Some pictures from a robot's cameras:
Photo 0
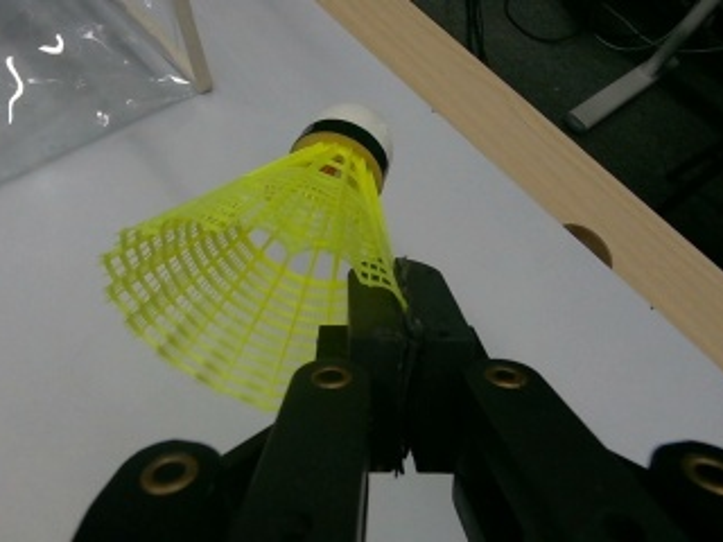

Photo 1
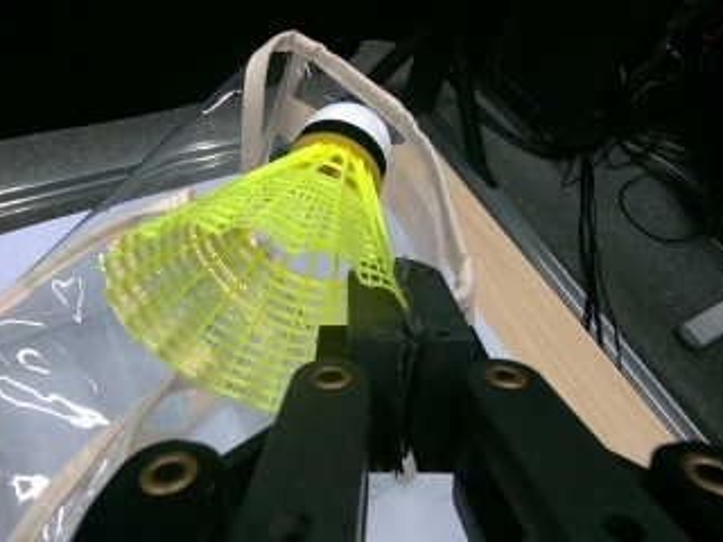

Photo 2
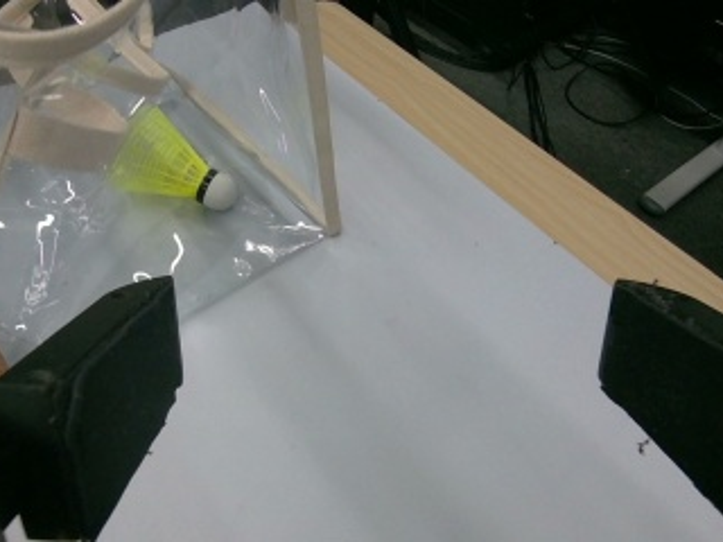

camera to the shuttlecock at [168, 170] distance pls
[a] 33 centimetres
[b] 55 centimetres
[a]
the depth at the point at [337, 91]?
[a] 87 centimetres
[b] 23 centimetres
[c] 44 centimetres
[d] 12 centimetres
[c]
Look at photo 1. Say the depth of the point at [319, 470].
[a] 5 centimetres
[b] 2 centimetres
[a]
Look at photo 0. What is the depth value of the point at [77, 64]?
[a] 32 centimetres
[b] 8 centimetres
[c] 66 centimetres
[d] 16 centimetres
[a]
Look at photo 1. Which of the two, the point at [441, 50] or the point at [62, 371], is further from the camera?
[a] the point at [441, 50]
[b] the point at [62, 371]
[a]
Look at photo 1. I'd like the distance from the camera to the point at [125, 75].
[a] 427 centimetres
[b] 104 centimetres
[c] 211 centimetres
[b]
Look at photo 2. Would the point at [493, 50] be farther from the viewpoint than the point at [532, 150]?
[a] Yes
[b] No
[a]
